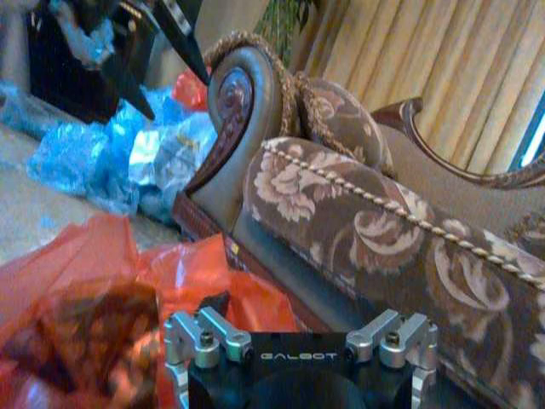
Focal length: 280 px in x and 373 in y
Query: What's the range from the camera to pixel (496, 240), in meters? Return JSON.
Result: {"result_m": 0.524}
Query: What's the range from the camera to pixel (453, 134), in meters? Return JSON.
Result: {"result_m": 1.857}
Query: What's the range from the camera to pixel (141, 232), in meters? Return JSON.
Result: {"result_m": 1.001}
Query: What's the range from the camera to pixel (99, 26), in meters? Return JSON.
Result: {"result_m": 0.258}
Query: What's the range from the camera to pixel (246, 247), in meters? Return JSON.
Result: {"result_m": 0.848}
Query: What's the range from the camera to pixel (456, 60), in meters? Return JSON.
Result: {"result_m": 1.894}
